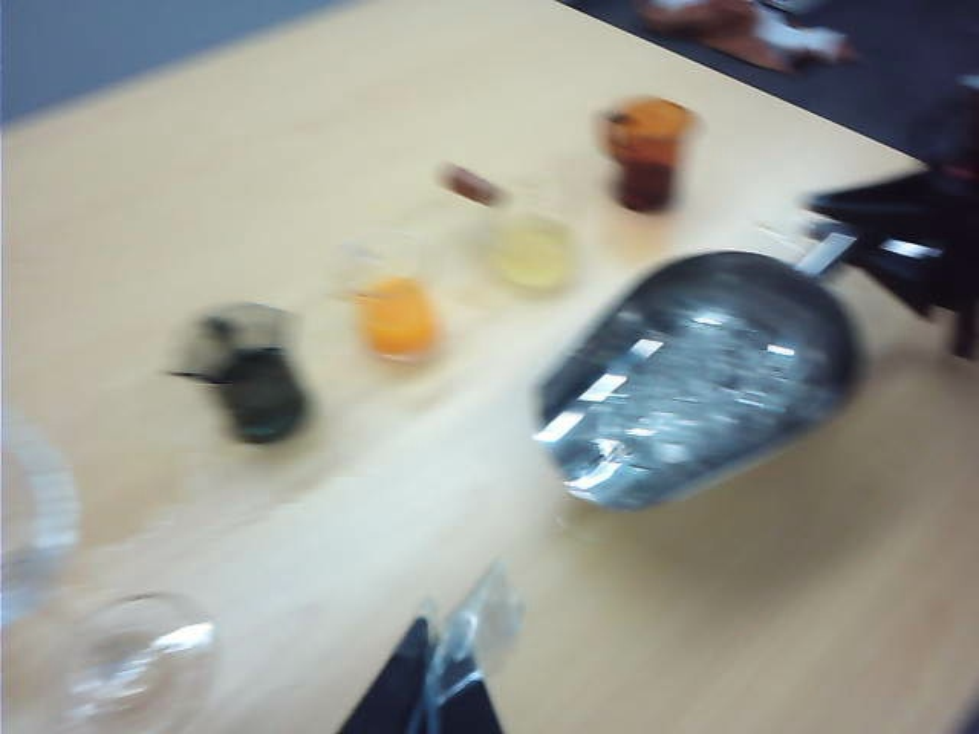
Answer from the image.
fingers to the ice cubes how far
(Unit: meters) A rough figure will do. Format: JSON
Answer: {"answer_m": 0.27}
